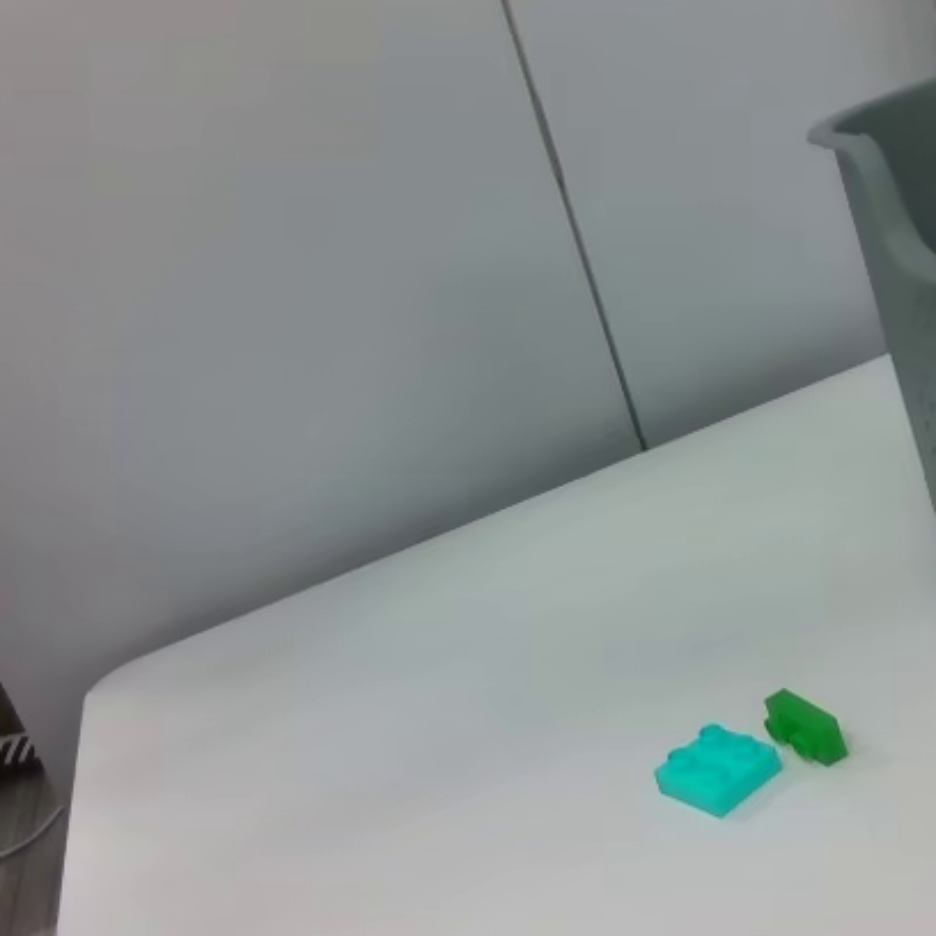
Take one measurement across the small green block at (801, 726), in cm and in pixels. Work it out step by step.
Real size ≈ 3.5 cm
Opposite edges: (764, 701), (844, 755)
Apparent size = √((844 - 764)² + (755 - 701)²) = 97 px
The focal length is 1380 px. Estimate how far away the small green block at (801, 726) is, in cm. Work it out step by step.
Depth = focal length × real size / apparent size = 1380 × 3.5 / 97 = 49.8 cm
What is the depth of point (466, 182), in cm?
81.6
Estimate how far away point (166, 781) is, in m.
0.644
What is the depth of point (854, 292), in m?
0.892
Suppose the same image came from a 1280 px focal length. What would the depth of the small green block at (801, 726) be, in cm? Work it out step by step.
Depth = focal length × real size / apparent size = 1280 × 3.5 / 97 = 46.2 cm
